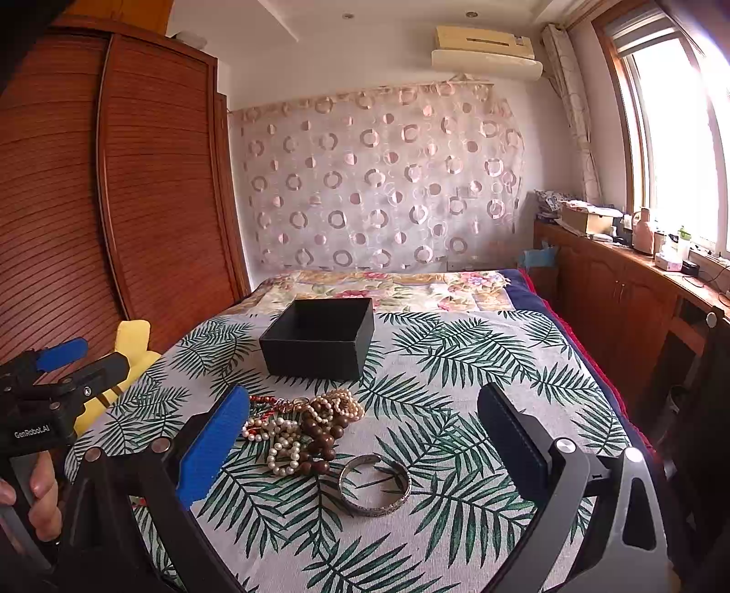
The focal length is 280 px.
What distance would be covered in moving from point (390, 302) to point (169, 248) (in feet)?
3.308

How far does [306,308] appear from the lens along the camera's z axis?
1.478 ft

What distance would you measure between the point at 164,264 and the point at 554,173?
266.3 cm

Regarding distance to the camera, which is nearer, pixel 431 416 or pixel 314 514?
pixel 314 514

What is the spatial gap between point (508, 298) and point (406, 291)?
1.619 ft

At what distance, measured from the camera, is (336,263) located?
232.7cm

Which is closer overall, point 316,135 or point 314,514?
point 314,514

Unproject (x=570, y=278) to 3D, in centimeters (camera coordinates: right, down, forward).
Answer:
(134.3, -19.4, 146.1)

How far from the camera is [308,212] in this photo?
2.177m

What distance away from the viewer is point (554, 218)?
1.666 metres

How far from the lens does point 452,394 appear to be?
0.974 ft

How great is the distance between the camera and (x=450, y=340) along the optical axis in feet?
1.306

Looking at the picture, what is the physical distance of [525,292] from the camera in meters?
1.188

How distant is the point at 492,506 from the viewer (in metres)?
0.165

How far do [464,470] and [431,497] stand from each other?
0.040 meters

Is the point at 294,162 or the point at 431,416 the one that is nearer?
the point at 431,416

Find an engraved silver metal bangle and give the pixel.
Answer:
[375,483]

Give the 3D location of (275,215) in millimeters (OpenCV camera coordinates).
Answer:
(-750, -781, 2221)
